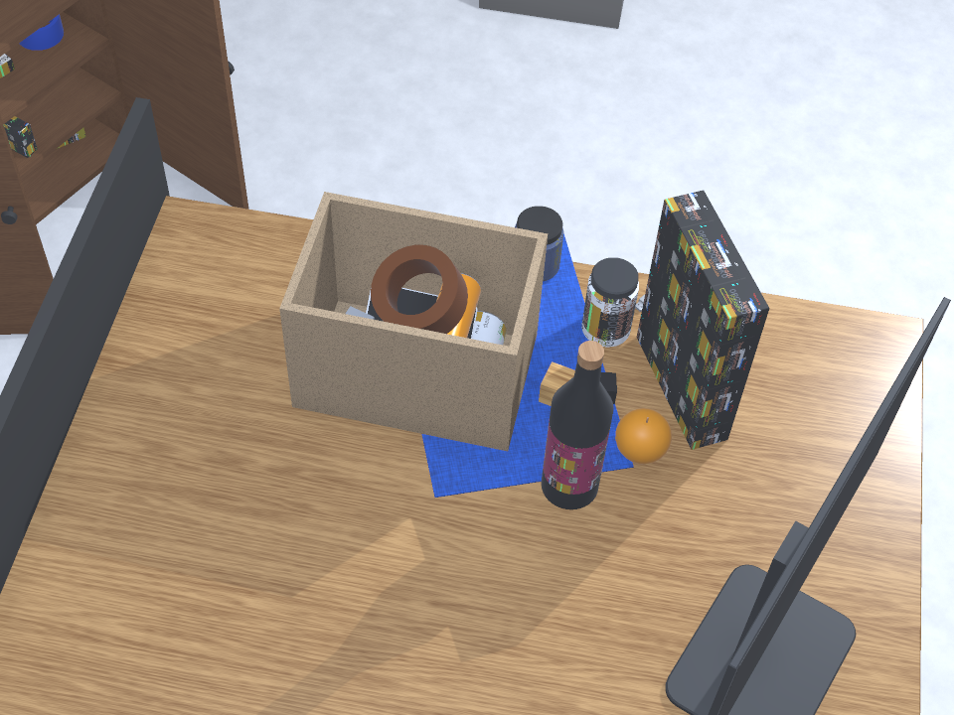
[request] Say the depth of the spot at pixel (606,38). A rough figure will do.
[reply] 3.4 metres.
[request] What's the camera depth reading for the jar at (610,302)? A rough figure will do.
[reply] 2.0 metres.
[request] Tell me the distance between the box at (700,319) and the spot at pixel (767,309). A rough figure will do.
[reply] 0.1 metres.
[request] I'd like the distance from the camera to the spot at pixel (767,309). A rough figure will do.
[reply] 1.8 metres.
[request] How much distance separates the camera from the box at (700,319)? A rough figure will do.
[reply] 1.8 metres.
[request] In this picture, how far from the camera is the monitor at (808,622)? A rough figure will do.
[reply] 1.8 metres.
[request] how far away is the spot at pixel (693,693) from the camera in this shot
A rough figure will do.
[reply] 1.8 metres.
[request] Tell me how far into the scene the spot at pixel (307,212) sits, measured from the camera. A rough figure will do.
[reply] 3.1 metres.
